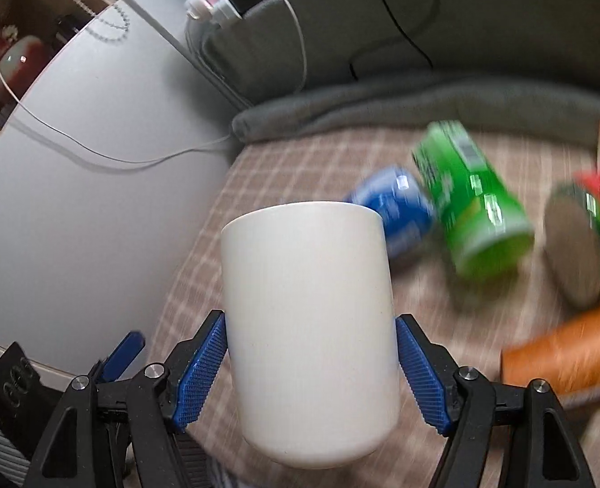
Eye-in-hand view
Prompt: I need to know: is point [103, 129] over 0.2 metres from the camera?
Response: Yes

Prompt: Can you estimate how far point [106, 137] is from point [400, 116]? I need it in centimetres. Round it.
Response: Around 42 centimetres.

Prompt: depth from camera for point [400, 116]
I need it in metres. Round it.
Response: The depth is 0.27 metres.

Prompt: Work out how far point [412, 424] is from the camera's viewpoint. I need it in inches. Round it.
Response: 6 inches, roughly.

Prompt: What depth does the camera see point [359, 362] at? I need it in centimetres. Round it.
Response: Point [359, 362] sits about 8 centimetres away.

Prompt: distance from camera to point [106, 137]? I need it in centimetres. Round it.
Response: It's roughly 33 centimetres from the lens.

